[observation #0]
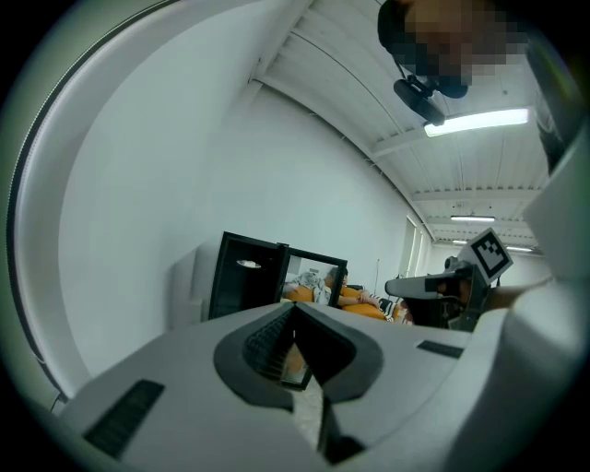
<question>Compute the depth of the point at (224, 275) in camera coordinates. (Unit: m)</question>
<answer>Around 0.77 m</answer>
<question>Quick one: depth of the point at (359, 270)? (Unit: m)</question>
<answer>Around 1.89 m</answer>
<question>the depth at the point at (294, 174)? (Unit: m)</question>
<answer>Around 1.39 m</answer>
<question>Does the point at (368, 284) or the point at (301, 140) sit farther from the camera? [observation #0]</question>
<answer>The point at (368, 284)</answer>
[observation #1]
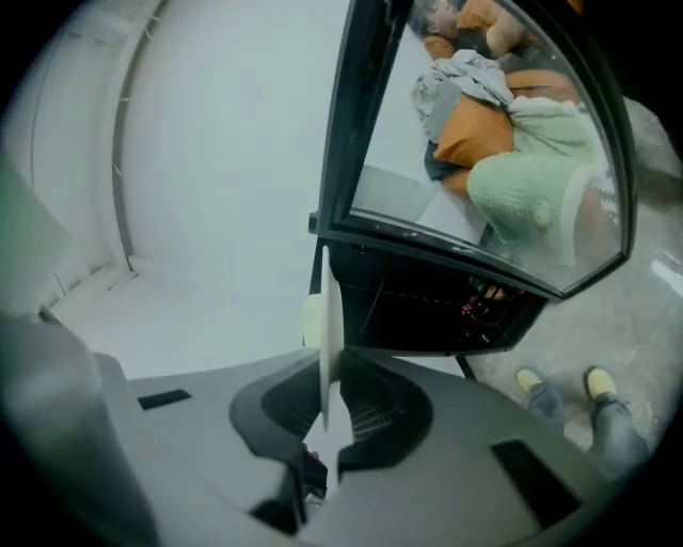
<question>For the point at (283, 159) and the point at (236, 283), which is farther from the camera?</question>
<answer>The point at (236, 283)</answer>
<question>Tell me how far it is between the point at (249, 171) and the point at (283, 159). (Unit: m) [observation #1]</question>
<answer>Around 0.18 m</answer>
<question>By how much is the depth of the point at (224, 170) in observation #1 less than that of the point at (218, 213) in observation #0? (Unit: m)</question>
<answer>0.47 m</answer>
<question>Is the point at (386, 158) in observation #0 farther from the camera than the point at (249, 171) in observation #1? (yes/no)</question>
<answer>Yes</answer>
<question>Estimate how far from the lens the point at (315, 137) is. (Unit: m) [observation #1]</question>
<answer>Around 0.56 m</answer>
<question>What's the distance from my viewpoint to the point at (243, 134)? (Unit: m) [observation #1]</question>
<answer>Around 0.54 m</answer>
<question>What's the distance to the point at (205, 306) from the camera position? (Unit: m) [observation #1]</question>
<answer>Around 0.87 m</answer>
